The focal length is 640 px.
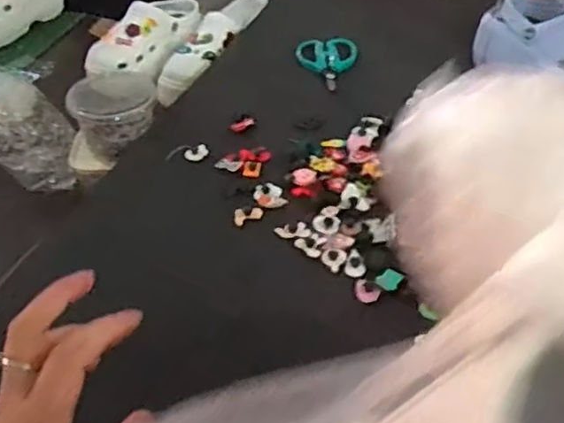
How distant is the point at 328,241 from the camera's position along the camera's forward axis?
25.46 inches

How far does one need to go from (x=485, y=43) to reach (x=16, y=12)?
2.741ft

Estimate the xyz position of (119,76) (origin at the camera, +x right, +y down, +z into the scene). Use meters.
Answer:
(-0.227, -0.188, 0.880)

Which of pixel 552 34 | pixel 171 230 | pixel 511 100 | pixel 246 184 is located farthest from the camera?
pixel 552 34

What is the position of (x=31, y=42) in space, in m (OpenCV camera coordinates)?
(-0.477, -0.322, 1.186)

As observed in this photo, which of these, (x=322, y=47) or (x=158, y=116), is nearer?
(x=158, y=116)

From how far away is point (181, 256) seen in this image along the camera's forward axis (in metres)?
0.624

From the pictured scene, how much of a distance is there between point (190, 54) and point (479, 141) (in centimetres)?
79.1

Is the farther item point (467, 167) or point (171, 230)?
point (171, 230)

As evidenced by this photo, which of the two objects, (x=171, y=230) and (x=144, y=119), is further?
(x=144, y=119)

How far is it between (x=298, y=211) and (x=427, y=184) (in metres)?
0.413

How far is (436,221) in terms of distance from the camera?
269 millimetres

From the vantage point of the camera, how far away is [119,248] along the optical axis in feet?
2.002

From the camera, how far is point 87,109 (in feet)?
2.773

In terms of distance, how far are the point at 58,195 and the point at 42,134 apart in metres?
0.123

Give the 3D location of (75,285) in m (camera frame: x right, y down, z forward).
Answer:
(-0.116, 0.041, 0.348)

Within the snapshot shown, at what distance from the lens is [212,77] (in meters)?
0.896

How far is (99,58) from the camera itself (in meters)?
1.008

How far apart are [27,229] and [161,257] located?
0.335m

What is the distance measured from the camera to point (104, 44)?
101.0 centimetres

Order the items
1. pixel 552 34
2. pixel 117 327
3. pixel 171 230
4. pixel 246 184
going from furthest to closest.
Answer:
pixel 552 34
pixel 246 184
pixel 171 230
pixel 117 327

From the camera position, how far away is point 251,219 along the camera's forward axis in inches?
26.56
